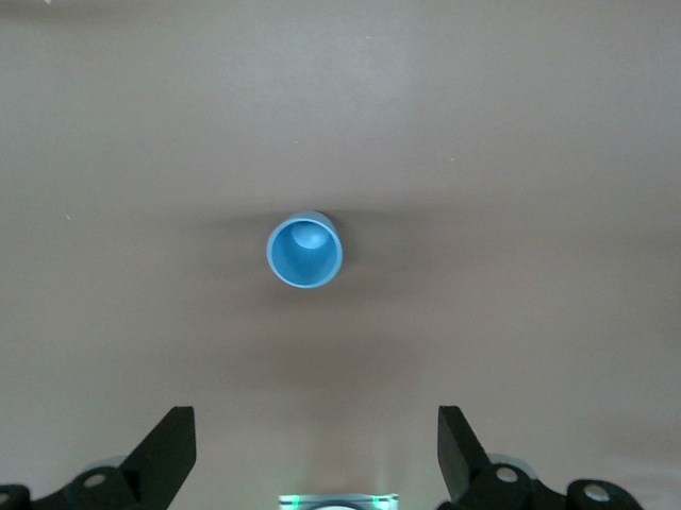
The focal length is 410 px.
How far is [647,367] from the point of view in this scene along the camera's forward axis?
0.62 meters

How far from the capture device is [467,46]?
1.561ft

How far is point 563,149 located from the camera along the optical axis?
20.34 inches

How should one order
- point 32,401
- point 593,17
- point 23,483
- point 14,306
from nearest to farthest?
point 593,17 → point 14,306 → point 32,401 → point 23,483

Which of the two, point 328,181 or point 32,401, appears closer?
point 328,181

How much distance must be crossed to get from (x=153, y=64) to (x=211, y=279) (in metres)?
0.27

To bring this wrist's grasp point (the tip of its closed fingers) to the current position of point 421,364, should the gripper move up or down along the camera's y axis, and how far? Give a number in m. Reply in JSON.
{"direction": "down", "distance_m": 0.094}

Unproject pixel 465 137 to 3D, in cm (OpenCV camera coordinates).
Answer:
(15.1, -15.1, 50.9)

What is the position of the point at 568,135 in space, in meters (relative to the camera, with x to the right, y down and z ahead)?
(0.281, -0.155, 0.511)

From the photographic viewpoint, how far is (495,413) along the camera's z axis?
64.2 cm

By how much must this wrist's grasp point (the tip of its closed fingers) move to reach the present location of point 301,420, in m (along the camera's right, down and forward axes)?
(-0.055, 0.187, 0.473)

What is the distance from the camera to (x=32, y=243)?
21.17 inches

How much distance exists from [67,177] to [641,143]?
724 millimetres

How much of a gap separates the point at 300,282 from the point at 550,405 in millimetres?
457

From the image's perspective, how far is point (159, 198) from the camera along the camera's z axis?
20.58 inches

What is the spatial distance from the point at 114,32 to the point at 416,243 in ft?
1.43

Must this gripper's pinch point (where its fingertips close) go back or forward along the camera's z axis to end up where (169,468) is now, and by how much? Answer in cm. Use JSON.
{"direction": "back", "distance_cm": 3.3}

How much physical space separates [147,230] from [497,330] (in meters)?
0.50

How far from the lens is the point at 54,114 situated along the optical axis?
1.602 ft

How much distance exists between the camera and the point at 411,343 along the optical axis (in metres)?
0.60

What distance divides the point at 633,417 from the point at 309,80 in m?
0.70

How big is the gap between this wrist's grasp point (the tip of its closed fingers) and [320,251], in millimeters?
377

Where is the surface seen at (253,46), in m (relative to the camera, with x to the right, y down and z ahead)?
(-0.103, -0.245, 0.471)

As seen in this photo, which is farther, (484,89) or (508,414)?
(508,414)

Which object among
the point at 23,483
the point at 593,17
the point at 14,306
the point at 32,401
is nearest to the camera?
the point at 593,17

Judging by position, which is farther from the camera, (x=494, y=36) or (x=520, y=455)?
(x=520, y=455)

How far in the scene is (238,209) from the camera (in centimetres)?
53.1
